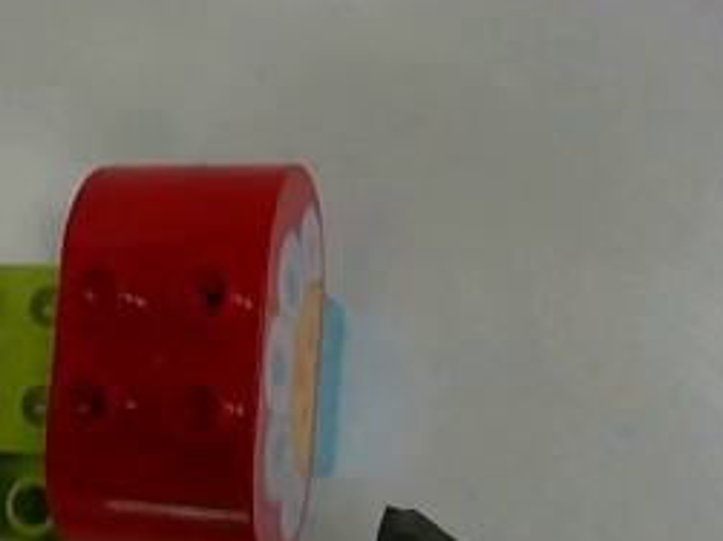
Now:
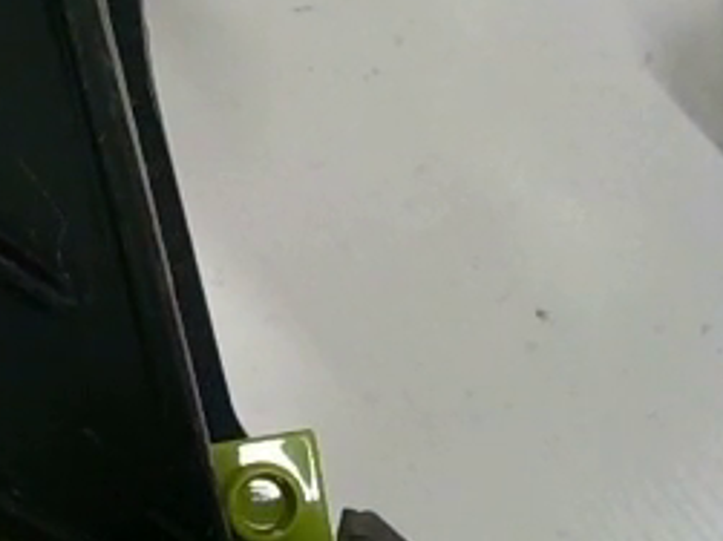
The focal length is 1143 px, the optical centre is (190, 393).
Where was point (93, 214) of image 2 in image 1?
moved
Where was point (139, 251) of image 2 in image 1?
moved
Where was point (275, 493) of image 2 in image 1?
moved
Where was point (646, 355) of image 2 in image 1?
out of view
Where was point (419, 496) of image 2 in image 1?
out of view
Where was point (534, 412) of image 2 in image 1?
out of view
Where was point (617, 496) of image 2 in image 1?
out of view
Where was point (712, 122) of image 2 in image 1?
out of view
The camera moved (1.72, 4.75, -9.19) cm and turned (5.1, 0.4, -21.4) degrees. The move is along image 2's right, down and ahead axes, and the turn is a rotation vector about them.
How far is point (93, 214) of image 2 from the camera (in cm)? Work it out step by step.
In image 1: it moved, so can't triangulate
Depth ≈ 11.6 cm
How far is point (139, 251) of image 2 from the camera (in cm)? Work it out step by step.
In image 1: it moved, so can't triangulate
Depth ≈ 11.6 cm
